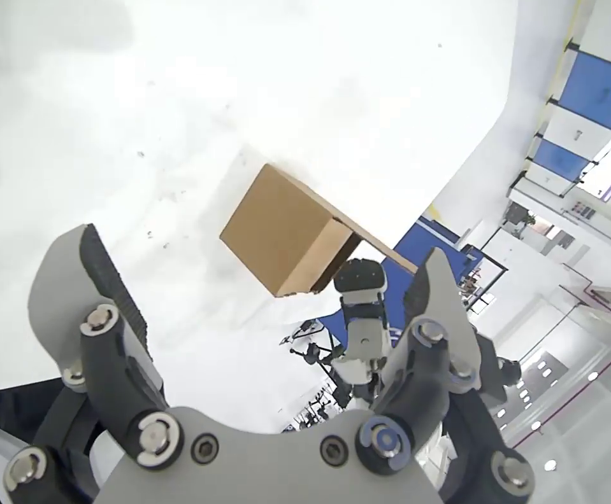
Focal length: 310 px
Query: distance camera pixel column 97, row 144
[A] 0.067 m [B] 0.031 m [C] 0.316 m [D] 0.146 m
Result: [D] 0.146 m
Query: How far back from the lens is the carton located at column 278, row 231?
[A] 0.124 m [B] 0.256 m
Result: [B] 0.256 m
Query: How far is the carton located at column 278, row 231 away from pixel column 239, row 206?
[A] 0.013 m [B] 0.044 m [C] 0.024 m [D] 0.079 m
Result: [B] 0.044 m
Query: Work out how far pixel column 20, row 203 is from the camera's viewpoint.
[A] 0.135 m [B] 0.082 m [C] 0.050 m [D] 0.031 m
Result: [A] 0.135 m
Query: Find the distance between pixel column 59, row 472 and the camera.
[A] 0.106 m [B] 0.184 m [C] 0.062 m
Result: [C] 0.062 m
Query: Say whether pixel column 446, row 363 is located less than 0.1 m from the camera that shot this.
[A] Yes [B] No
Result: [A] Yes
Query: Where along the depth axis is pixel column 36, row 70, counting from the camera?
[A] 0.108 m [B] 0.382 m [C] 0.203 m
Result: [A] 0.108 m
